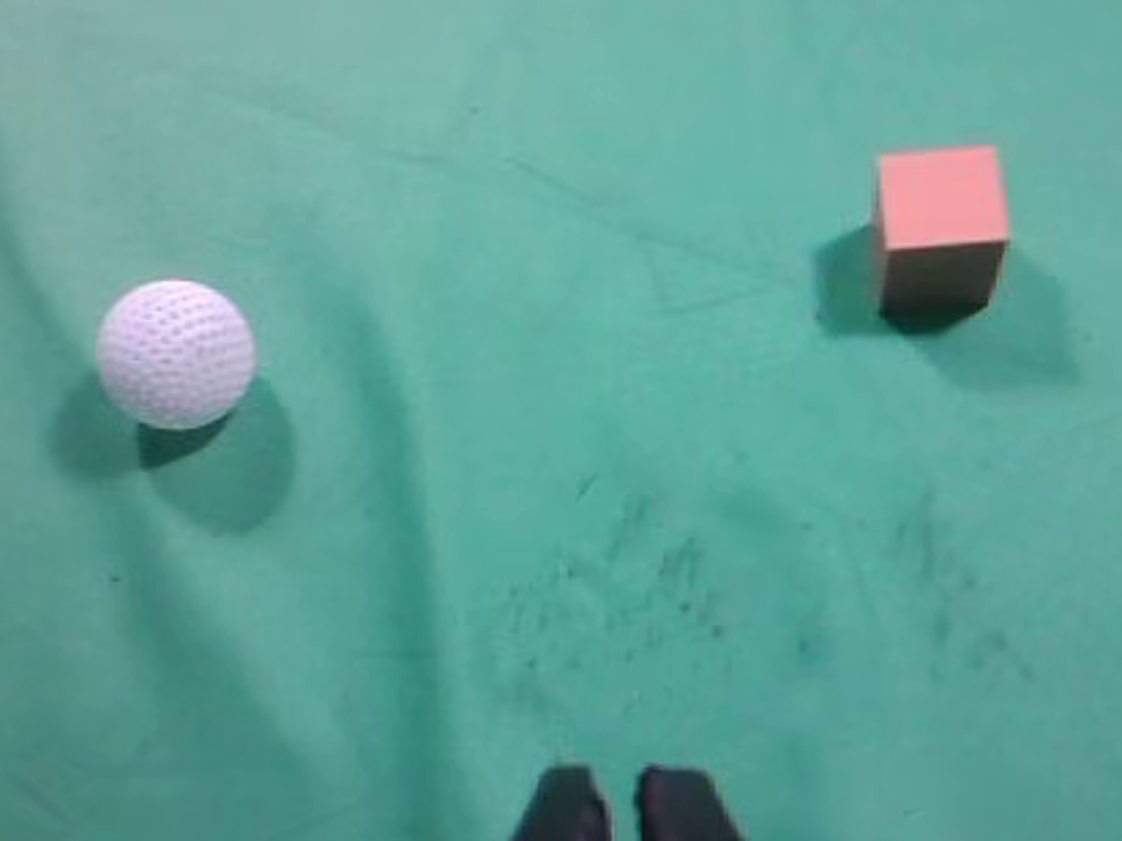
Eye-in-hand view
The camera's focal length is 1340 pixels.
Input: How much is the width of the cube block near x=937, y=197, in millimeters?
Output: Probably around 34 mm.
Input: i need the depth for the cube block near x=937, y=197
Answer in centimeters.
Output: Depth: 35.5 cm.
